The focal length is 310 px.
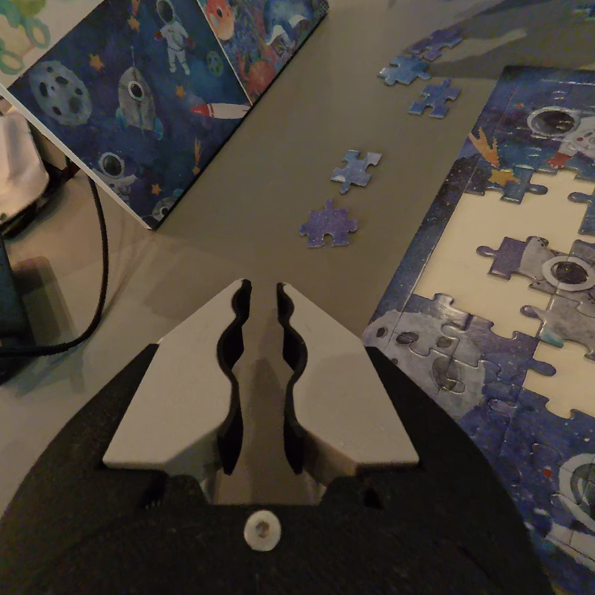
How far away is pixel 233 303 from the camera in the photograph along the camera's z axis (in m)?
0.11

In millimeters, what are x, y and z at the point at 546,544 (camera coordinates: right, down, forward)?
(99, 101, 129)

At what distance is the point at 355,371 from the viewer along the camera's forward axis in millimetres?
88

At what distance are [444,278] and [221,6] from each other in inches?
10.42

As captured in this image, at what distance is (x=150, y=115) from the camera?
8.80 inches

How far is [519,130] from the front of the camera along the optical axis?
23.3cm

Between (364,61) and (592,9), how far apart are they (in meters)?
0.17

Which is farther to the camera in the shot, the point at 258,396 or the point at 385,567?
the point at 258,396

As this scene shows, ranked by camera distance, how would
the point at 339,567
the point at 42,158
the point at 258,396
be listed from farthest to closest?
the point at 42,158 → the point at 258,396 → the point at 339,567

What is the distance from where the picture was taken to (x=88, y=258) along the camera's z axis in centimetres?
24.2

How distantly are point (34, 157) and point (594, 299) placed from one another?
453 mm

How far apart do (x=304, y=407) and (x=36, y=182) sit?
34.9cm

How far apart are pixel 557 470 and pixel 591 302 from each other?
86mm

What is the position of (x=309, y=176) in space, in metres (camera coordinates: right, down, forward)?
(0.007, -0.089, 0.245)

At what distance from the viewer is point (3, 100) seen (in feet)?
6.43

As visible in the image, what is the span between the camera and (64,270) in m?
0.24

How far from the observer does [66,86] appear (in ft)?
0.60

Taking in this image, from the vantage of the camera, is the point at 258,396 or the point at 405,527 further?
the point at 258,396

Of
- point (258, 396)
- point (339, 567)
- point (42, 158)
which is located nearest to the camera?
point (339, 567)

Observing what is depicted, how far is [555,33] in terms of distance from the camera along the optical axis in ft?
0.89

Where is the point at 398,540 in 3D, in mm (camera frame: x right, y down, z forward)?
(16, 39, 48)

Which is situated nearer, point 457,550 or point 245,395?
point 457,550

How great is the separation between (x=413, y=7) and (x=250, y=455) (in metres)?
0.41
